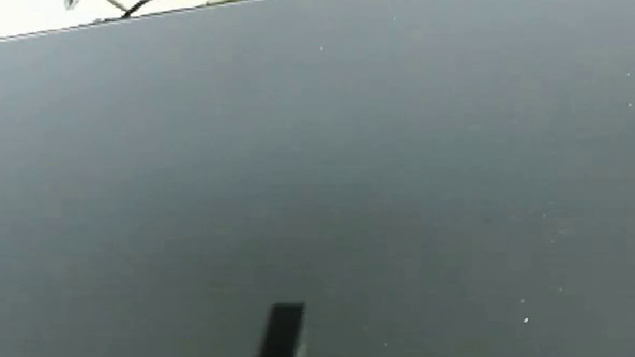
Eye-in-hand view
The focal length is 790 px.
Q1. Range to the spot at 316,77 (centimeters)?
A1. 45.3 centimeters

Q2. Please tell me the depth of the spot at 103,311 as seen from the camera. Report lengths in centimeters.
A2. 47.3 centimeters

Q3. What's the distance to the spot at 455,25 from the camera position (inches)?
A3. 17.7 inches

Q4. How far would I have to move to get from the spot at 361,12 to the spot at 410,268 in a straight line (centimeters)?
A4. 15.3 centimeters

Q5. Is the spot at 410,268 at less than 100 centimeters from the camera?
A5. Yes

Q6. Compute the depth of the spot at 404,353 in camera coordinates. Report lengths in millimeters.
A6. 486 millimeters

